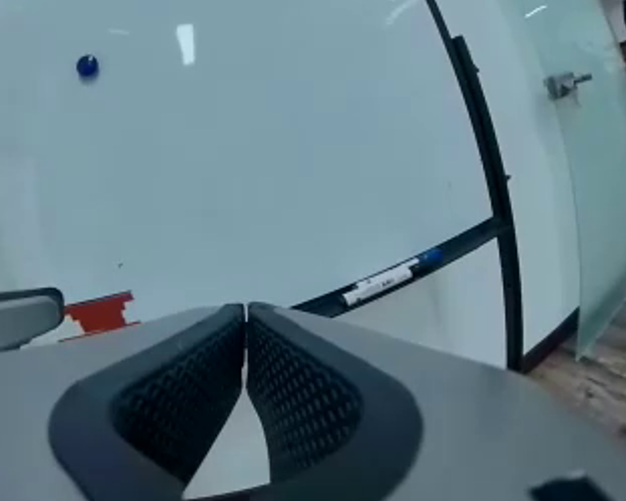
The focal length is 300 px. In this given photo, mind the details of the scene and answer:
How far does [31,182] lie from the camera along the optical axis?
11.28 inches

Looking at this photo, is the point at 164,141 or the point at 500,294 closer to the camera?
the point at 164,141

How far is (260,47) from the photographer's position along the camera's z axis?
0.337 metres

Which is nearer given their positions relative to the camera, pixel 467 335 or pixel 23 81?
pixel 23 81

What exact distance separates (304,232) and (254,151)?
0.126 meters

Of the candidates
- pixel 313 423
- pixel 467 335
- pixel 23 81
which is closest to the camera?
pixel 313 423

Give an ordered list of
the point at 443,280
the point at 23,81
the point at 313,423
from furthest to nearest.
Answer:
the point at 443,280 → the point at 23,81 → the point at 313,423

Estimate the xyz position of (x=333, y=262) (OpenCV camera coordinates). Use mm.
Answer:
(28, 17, 434)

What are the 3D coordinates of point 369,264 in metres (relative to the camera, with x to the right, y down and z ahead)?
(0.080, 0.021, 0.453)

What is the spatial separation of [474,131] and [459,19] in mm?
579

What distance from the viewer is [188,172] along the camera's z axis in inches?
13.70

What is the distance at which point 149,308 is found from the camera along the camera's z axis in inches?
14.70

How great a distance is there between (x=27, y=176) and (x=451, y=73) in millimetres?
663

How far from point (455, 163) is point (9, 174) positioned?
2.171 ft

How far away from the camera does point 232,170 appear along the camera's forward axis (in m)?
0.365

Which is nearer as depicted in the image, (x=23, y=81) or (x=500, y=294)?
(x=23, y=81)

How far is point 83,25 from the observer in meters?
0.253

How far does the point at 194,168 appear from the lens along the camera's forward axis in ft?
1.146

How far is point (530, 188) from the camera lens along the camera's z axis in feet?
3.035

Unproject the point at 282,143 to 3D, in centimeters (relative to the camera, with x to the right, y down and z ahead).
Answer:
(-3.7, -13.6, 37.7)

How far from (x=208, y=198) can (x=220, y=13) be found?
0.841 feet

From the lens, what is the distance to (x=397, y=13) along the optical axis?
388 mm

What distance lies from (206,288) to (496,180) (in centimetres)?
49.5
